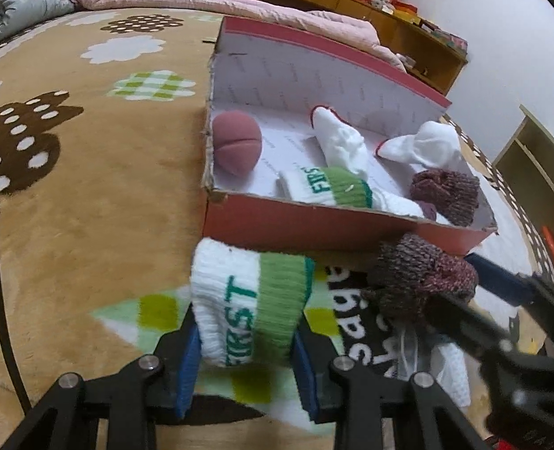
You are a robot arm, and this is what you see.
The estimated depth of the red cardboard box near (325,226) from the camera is 6 inches.
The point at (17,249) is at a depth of 4 inches.
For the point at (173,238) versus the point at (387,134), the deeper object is the point at (387,134).
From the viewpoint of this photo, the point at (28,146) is 6 inches away.
